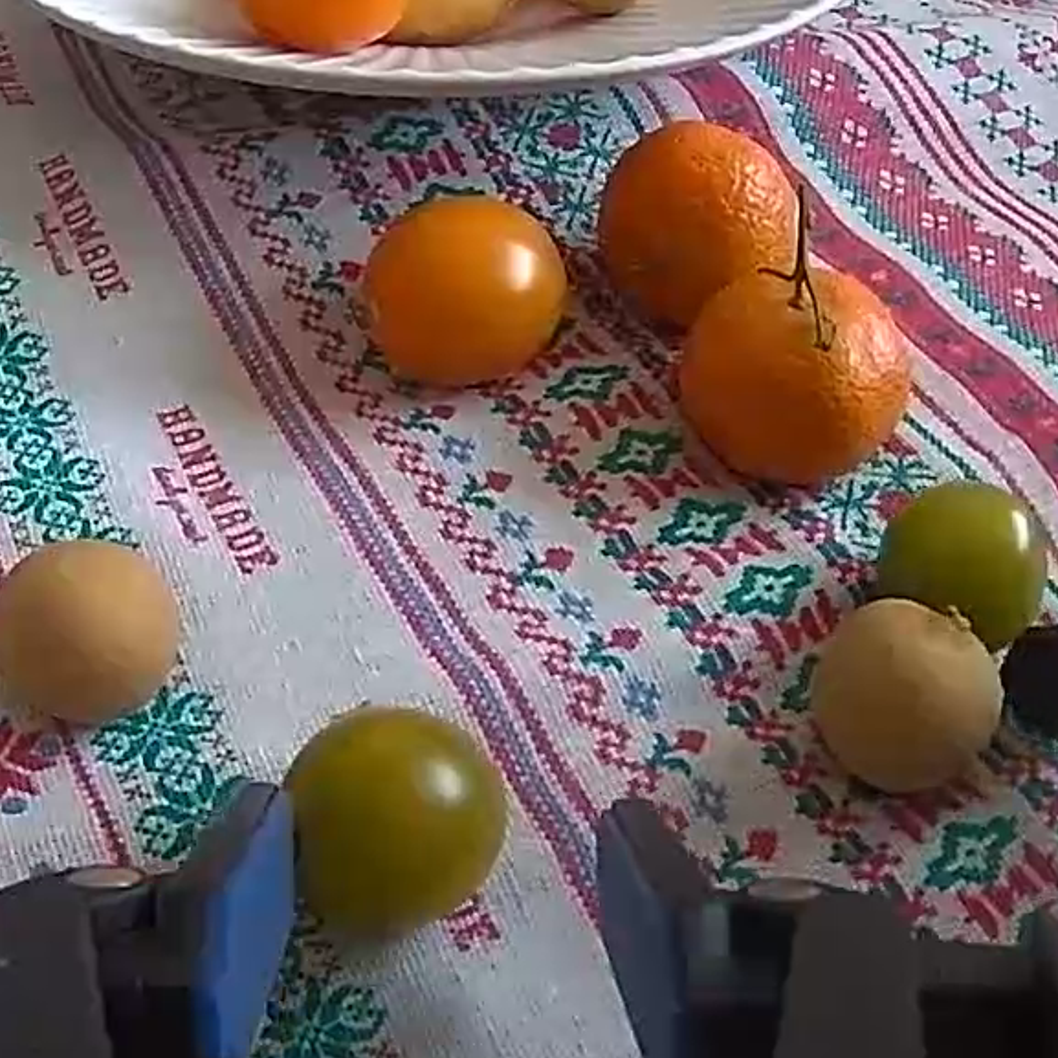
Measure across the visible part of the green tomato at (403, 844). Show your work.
Real size ~ 2.8 cm
Opposite edges: (385, 707), (414, 929)
Apparent size = sqrt((414 - 385)**2 + (929 - 707)**2) = 224 px
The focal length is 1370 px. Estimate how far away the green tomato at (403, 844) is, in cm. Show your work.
Distance = focal length * real size / apparent size = 1370 * 2.8 / 224 = 17.1 cm
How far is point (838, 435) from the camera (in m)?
0.214
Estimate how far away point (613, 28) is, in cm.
28.0
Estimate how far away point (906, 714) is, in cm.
18.0
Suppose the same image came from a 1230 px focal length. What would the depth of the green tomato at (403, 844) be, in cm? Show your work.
Distance = focal length * real size / apparent size = 1230 * 2.8 / 224 = 15.4 cm
